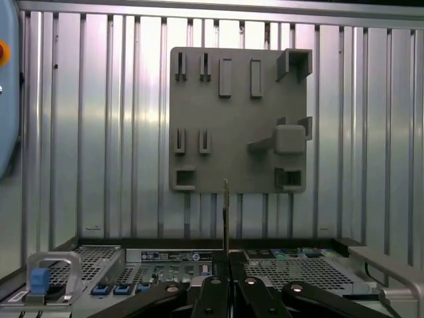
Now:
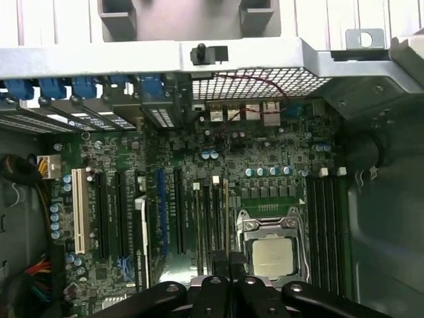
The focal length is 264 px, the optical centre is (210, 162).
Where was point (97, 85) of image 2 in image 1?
hidden
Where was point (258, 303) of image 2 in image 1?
on the gripper
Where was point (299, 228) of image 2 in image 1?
out of view
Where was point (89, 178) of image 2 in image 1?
hidden
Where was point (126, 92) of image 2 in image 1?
hidden
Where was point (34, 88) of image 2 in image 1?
hidden
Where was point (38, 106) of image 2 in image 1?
hidden
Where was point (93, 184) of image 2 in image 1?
hidden
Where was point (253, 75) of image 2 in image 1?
hidden
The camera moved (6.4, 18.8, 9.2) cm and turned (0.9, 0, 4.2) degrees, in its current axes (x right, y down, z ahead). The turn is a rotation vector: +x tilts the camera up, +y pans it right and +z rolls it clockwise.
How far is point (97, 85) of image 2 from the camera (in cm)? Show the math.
Match in image 1: hidden, so can't triangulate
Depth ≈ 17.0 cm
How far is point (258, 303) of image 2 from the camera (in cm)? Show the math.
Match in image 1: it moves with the camera, so can't triangulate
Depth ≈ 8.9 cm
